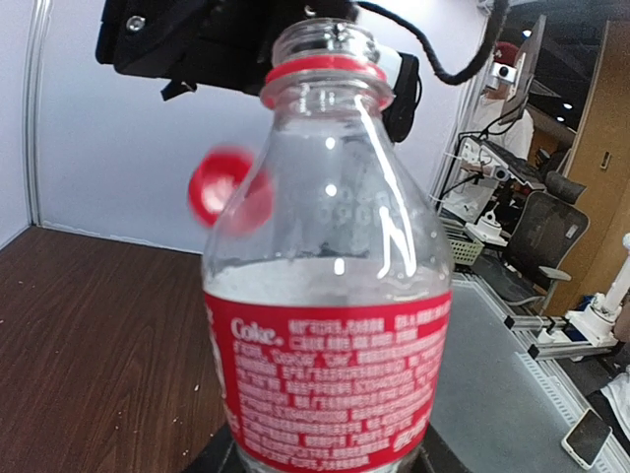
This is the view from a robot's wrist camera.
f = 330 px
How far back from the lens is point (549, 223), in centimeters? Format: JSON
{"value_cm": 178.6}
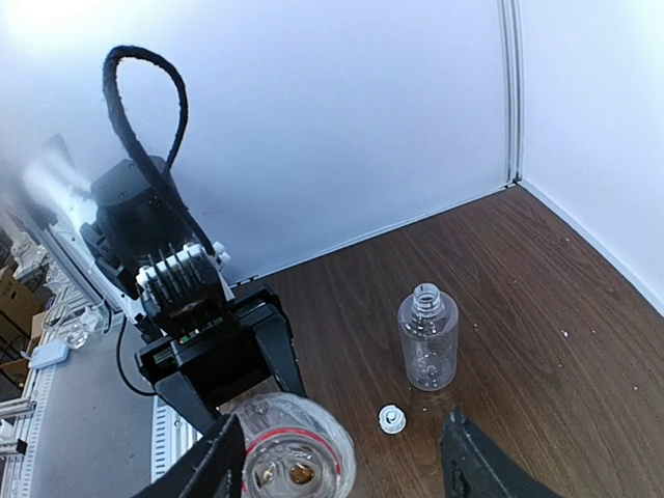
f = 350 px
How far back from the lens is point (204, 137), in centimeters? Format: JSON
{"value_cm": 55.0}
